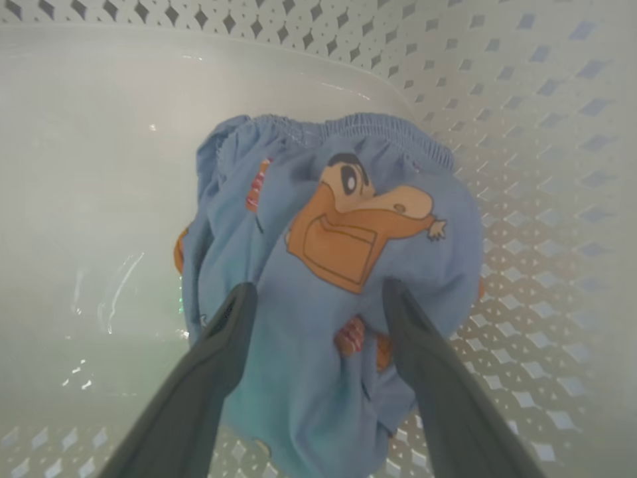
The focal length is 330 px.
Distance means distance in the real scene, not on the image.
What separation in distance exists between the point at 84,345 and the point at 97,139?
98 millimetres

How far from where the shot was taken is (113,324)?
15.8 centimetres

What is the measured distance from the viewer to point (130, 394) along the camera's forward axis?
16.0 centimetres

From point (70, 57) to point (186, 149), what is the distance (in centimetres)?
6.2

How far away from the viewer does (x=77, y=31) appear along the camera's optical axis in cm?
12.9

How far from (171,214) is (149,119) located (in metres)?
0.05

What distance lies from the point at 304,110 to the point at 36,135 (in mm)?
124

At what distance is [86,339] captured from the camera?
6.11 inches

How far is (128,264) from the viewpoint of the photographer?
15.9 cm

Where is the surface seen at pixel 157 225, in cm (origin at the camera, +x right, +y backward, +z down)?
(-8.0, -16.1, -0.7)

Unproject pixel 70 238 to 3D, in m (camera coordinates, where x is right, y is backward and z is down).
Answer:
(-0.116, -0.151, 0.000)

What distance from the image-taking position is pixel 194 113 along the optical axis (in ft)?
0.52

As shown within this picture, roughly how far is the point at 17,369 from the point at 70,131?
0.369 ft

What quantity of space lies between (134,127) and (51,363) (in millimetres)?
118

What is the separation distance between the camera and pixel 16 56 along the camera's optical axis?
13.3 centimetres

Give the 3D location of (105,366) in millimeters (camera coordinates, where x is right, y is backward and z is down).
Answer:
(-103, -158, 62)

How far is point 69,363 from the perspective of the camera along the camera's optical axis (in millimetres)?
154

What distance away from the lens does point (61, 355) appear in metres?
0.15
